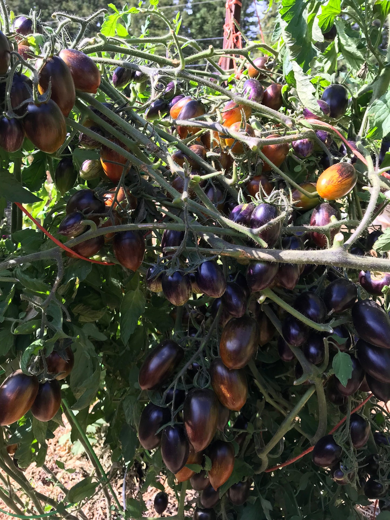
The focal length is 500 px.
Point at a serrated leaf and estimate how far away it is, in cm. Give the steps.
Pixel: (342, 367)
Edges: (339, 350), (345, 386)
Size in the image = sqrt((345 - 339)**2 + (386 - 350)**2) = 36 px
True size ~ 2.8 cm
Distance = focal length * true size / size in the image = 500 * 2.8 / 36 = 38.9 cm
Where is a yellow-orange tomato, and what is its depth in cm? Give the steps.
Pixel: (336, 181)
Edges: (319, 194), (354, 168)
Size in the image = sqrt((354 - 319)**2 + (194 - 168)**2) = 44 px
True size ~ 3.7 cm
Distance = focal length * true size / size in the image = 500 * 3.7 / 44 = 42.0 cm
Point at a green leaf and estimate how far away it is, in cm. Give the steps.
Pixel: (131, 313)
Edges: (124, 343), (137, 288)
Size in the image = sqrt((137 - 124)**2 + (343 - 288)**2) = 57 px
True size ~ 5.2 cm
Distance = focal length * true size / size in the image = 500 * 5.2 / 57 = 45.6 cm
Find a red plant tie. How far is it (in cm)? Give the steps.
Pixel: (58, 242)
Edges: (14, 203), (114, 264)
Size in the image = sqrt((114 - 14)**2 + (264 - 203)**2) = 117 px
True size ~ 9.4 cm
Distance = focal length * true size / size in the image = 500 * 9.4 / 117 = 40.2 cm
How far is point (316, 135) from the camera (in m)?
0.449
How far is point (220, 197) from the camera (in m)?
0.454
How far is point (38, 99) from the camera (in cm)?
32.9
